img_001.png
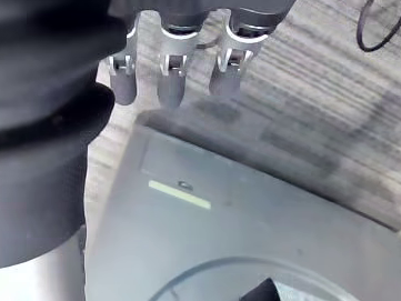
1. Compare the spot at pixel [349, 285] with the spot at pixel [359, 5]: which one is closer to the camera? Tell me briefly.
The spot at pixel [359, 5], I think.
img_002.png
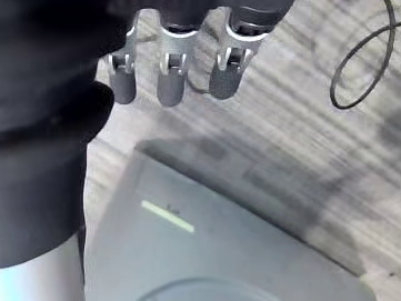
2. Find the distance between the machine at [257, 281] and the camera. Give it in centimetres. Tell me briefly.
Approximately 56.9 cm.
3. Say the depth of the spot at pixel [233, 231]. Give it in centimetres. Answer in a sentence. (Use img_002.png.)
The camera is 62.0 cm from the spot at pixel [233, 231].
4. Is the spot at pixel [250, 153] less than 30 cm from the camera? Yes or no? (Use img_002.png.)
no
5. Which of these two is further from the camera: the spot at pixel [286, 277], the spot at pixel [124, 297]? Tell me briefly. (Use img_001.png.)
Farther: the spot at pixel [286, 277]
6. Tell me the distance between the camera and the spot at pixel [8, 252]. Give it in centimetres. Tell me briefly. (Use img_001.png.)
Somewhere near 5.9 cm.
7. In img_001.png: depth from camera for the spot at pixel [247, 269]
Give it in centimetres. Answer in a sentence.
I'd say 46.5 cm.
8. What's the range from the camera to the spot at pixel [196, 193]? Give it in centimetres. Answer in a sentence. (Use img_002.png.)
It's 63.4 cm away.
